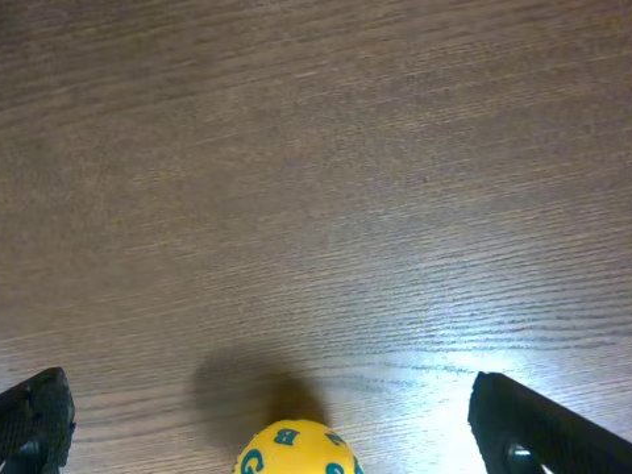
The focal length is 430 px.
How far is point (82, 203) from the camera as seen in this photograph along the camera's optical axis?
204mm

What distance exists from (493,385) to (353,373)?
15.1 cm

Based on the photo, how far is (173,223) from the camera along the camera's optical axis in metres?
0.210

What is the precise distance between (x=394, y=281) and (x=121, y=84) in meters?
0.167

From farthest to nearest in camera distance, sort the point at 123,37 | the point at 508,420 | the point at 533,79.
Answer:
1. the point at 533,79
2. the point at 123,37
3. the point at 508,420

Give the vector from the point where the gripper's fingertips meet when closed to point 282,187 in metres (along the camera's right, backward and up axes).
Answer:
(-0.008, -0.118, 0.059)

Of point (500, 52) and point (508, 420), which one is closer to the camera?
point (508, 420)

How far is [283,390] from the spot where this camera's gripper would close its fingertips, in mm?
148

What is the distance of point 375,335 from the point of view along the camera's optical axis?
233mm

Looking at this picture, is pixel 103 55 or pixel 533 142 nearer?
pixel 103 55

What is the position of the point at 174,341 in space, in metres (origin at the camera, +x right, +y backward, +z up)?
(-0.076, -0.222, -0.056)

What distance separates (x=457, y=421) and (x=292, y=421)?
9.9cm

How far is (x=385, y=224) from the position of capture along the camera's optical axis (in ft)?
0.726

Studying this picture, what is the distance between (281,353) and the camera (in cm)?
22.9

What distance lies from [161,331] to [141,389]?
0.118ft

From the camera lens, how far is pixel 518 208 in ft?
0.744

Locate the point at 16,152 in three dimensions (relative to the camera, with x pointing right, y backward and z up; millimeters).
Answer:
(-147, -196, 42)

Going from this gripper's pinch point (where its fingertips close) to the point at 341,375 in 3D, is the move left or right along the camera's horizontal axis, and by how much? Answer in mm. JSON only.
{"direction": "right", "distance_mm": 23}

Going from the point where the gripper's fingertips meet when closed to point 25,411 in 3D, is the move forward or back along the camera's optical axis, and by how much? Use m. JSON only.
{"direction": "back", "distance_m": 0.022}

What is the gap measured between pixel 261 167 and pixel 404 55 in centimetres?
8.7

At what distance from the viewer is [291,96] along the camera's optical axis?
20.5cm

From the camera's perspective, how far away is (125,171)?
0.203 m

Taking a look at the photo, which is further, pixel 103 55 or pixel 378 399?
pixel 378 399

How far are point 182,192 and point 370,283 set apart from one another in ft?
0.351

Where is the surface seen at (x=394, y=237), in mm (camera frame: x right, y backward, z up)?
(39, -223, 0)

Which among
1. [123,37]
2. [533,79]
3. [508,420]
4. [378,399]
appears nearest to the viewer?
[508,420]

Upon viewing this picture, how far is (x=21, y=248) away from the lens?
0.671 feet
